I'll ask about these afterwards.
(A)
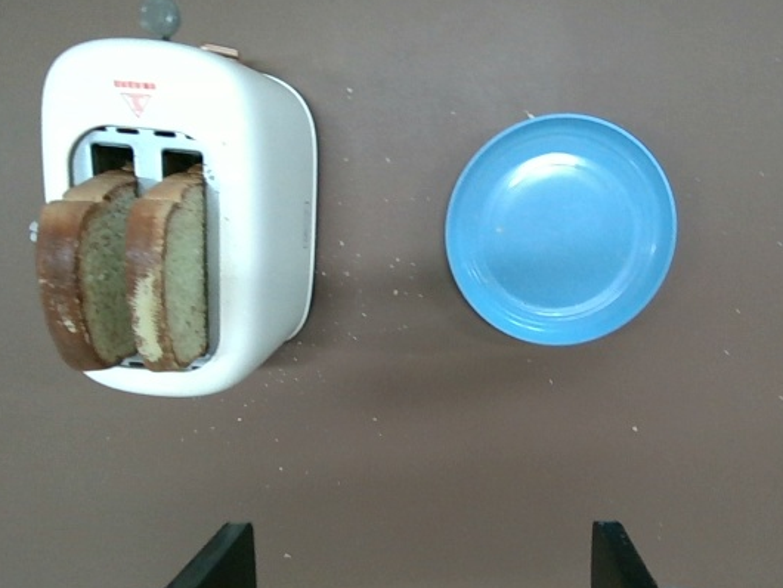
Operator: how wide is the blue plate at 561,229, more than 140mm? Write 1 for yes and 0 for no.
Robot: 1
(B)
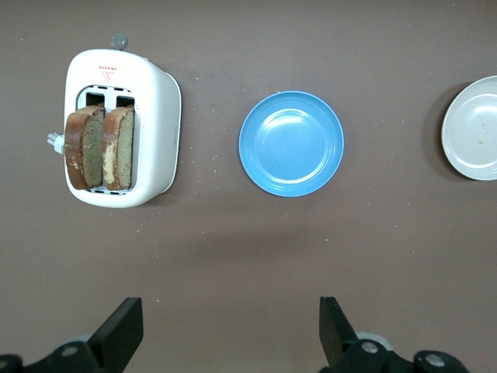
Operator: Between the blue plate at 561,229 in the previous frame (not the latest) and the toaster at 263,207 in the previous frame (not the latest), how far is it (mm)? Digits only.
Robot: 260
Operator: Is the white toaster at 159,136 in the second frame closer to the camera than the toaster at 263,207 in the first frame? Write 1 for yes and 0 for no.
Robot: 0
